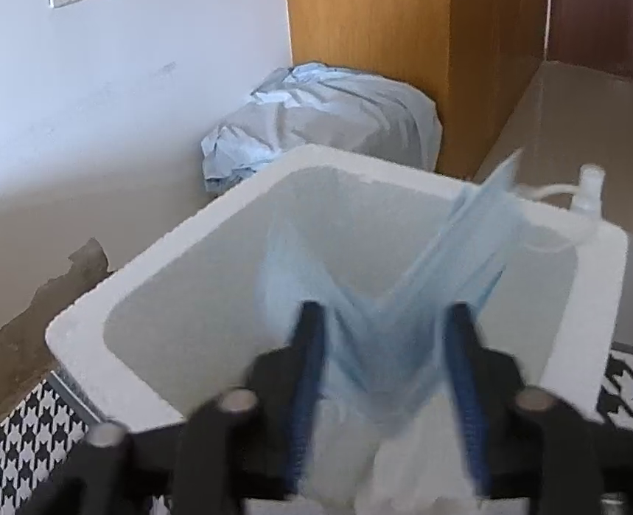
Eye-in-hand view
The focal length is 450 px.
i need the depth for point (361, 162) 9.0 inches
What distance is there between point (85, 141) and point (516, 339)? 42.4 inches
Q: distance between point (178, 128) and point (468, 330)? 49.6 inches
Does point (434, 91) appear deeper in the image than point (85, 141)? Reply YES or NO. YES
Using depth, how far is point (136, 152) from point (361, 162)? 41.5 inches
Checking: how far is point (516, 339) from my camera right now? 7.8 inches
